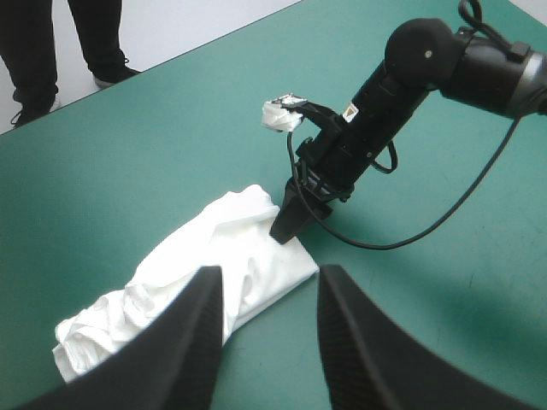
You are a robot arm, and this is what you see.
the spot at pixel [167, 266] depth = 42.3 centimetres
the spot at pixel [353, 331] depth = 8.3 centimetres
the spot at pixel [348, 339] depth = 8.5 centimetres
